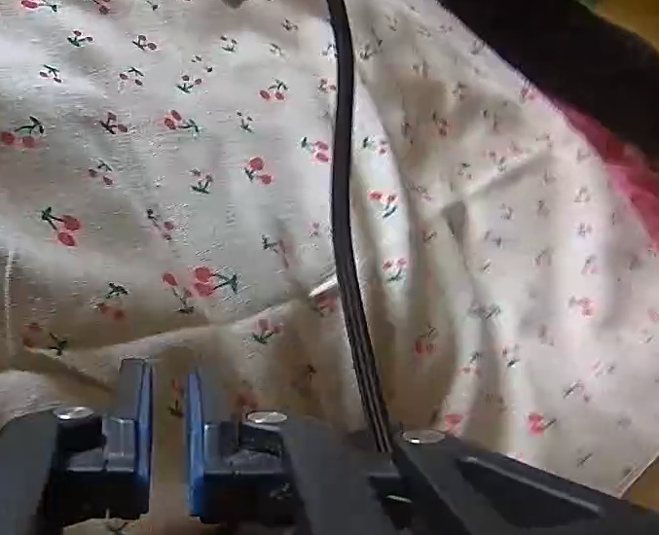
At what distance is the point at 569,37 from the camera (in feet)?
1.94

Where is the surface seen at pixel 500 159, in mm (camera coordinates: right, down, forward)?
(121, -72, 492)

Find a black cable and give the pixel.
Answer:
(346, 138)

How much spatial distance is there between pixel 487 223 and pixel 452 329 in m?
0.12

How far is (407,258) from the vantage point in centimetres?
35.1

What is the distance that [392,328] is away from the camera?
1.064ft

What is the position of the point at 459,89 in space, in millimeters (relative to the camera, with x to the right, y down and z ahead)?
(96, -124, 502)

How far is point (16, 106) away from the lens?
0.836 ft

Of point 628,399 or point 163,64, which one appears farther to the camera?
point 628,399

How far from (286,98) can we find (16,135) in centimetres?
16.5

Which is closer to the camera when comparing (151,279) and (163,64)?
(151,279)

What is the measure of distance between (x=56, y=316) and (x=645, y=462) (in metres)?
0.32

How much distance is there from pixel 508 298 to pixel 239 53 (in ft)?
0.67

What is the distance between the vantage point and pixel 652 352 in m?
0.42

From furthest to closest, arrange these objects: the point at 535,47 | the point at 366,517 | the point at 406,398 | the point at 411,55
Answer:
the point at 535,47 > the point at 411,55 > the point at 406,398 > the point at 366,517

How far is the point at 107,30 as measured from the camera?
1.050 ft

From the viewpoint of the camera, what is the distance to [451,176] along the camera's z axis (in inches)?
18.12

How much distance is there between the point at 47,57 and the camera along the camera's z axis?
0.29m
